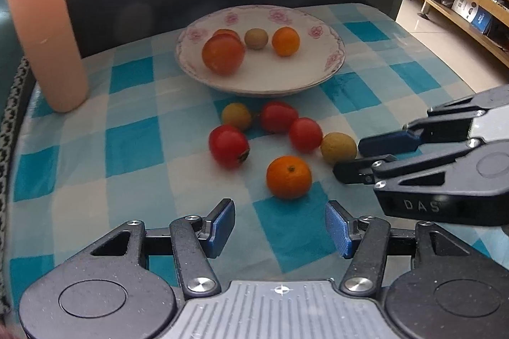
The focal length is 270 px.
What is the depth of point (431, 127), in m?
0.174
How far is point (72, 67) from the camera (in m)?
0.206
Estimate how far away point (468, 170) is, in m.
0.100
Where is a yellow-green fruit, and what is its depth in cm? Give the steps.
Location: (338, 147)
Edges: (321, 152), (354, 141)
Size in pixels = √((354 - 321)² + (152 - 141)²) = 35 px
True size ≈ 2.8 cm
Depth = focal length × true size / size in pixels = 270 × 2.8 / 35 = 21.6 cm
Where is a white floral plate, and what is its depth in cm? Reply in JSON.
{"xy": [265, 74], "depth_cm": 27.7}
